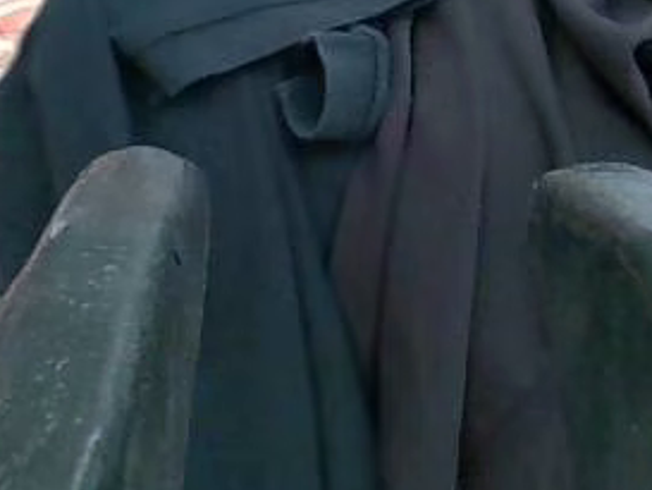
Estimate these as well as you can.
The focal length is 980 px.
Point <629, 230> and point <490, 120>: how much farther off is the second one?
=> Approximately 25.8cm
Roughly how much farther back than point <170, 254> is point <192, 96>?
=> Approximately 25.4cm
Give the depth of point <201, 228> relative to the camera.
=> Approximately 9.6cm
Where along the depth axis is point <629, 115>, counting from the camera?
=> Approximately 34.3cm
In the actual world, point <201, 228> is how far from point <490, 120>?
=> Approximately 25.8cm
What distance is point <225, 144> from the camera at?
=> Approximately 33.2cm
